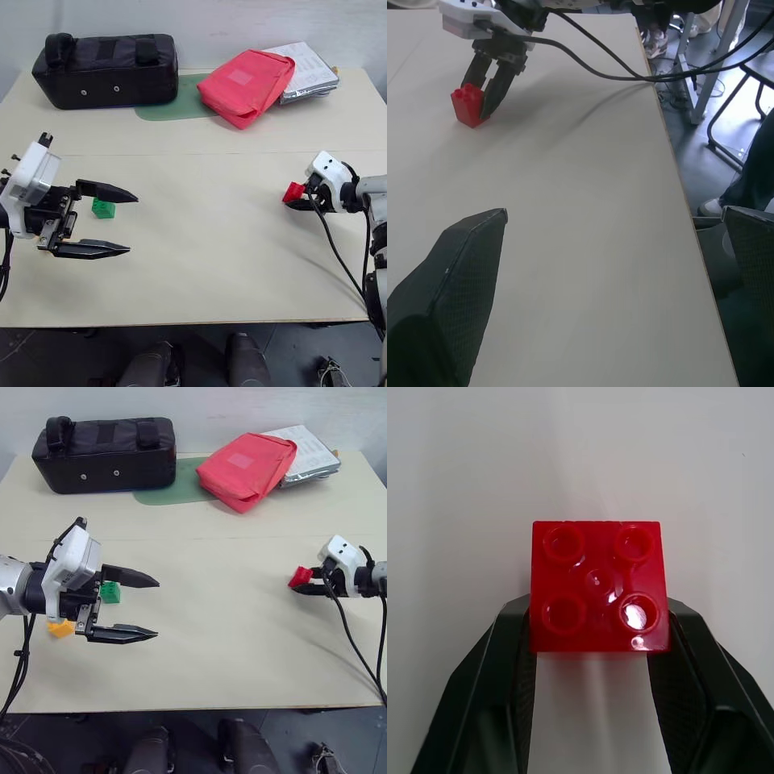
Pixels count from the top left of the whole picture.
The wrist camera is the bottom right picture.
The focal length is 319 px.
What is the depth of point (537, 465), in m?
0.129
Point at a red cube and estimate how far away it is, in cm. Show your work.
Position in the image: (598, 586)
Edges: (530, 586), (665, 586)
Apparent size = 665 − 530 = 135 px
Physical size ≈ 3.2 cm
Distance from the camera = focal length × physical size / apparent size = 319 × 3.2 / 135 = 7.6 cm
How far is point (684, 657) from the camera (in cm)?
6.5
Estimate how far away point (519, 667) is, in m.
0.063
